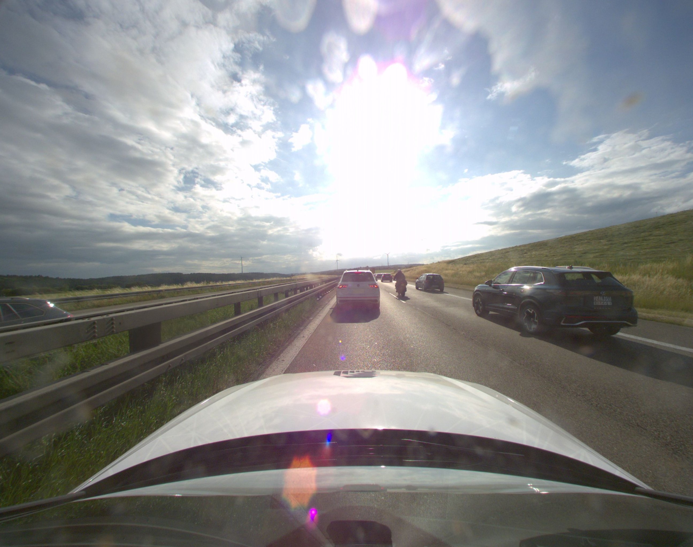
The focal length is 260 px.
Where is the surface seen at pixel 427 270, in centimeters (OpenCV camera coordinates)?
(2077, -24, 7097)

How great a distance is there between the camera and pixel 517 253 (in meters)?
65.5

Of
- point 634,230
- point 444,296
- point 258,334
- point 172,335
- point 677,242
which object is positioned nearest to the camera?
point 172,335

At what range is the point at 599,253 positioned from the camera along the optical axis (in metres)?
35.6

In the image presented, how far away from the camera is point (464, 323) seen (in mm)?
7593

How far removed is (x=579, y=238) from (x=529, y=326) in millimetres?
72958

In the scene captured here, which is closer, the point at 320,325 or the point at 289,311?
the point at 320,325

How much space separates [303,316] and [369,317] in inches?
86.1

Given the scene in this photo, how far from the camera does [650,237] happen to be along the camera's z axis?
127ft

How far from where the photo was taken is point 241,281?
1533 inches

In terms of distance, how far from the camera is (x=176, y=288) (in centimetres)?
2329

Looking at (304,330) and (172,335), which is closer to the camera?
(172,335)

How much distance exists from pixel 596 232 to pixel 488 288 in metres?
84.9

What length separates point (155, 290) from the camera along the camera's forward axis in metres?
21.1

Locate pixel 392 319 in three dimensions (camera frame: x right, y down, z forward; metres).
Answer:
(1.30, 1.49, 8.18)

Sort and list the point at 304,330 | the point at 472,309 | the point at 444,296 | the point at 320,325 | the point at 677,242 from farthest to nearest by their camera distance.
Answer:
the point at 677,242, the point at 444,296, the point at 472,309, the point at 320,325, the point at 304,330

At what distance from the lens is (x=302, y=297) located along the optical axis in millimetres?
10710

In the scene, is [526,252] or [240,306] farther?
[526,252]

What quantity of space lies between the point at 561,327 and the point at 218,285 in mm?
32229

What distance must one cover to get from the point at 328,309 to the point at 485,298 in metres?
5.96

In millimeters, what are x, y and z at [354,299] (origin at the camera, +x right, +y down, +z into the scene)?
(139, 1024, 9951)

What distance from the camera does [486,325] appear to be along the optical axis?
7.14 meters

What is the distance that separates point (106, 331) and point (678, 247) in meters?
44.0
